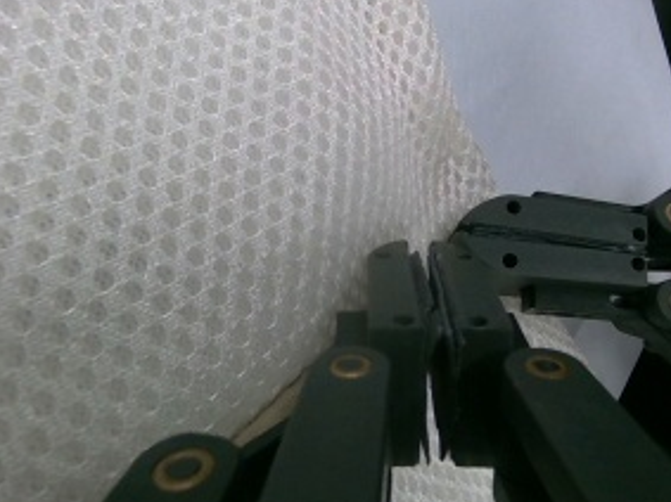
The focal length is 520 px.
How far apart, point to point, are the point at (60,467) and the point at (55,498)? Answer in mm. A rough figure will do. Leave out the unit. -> 4
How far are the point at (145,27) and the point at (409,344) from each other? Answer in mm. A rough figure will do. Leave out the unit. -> 62
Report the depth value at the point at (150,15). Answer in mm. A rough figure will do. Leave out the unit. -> 81
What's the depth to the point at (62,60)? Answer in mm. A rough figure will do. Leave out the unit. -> 72
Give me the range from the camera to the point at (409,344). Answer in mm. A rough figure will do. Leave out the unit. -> 72
